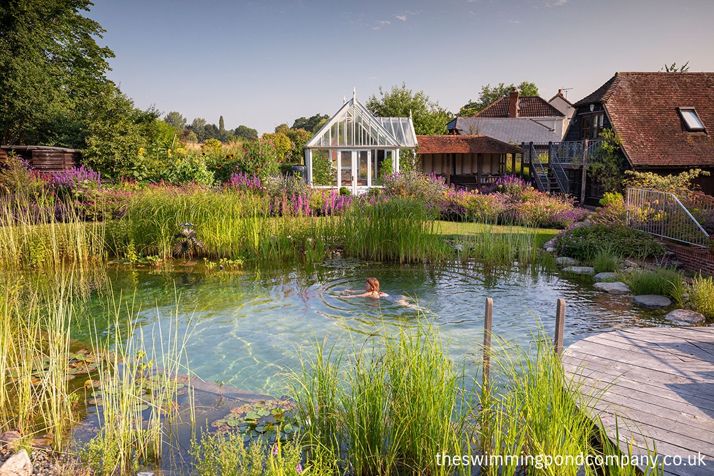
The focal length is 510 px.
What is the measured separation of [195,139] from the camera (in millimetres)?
50438

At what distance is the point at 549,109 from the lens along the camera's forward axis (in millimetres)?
46312

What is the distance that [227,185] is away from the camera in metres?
13.0

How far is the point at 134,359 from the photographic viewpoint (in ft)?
12.9

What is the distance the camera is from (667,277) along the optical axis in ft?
27.0

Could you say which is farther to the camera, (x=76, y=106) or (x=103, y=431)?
(x=76, y=106)

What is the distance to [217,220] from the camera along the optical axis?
10508mm

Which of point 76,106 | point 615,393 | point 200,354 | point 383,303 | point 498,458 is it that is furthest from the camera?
point 76,106

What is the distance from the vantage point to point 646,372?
434 centimetres

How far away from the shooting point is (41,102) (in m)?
26.4

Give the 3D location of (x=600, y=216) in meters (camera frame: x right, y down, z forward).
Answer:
(5.86, -0.52, 12.26)

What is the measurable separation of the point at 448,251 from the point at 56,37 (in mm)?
28433

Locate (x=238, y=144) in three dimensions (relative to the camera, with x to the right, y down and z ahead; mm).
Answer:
(-5977, -4708, 25750)

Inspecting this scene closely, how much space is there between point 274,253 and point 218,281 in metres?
1.57

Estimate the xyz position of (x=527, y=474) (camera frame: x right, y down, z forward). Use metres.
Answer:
(1.05, 1.45, 3.12)

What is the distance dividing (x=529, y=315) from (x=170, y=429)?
541 centimetres

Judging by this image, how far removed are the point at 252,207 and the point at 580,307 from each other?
6.60 m

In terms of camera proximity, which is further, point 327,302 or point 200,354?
point 327,302

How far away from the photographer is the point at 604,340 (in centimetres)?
512

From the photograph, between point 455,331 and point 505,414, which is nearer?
point 505,414

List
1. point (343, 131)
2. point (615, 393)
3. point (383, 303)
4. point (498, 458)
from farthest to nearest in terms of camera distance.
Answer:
point (343, 131) > point (383, 303) > point (615, 393) > point (498, 458)

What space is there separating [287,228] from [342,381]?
6.25m

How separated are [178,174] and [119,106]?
6903mm
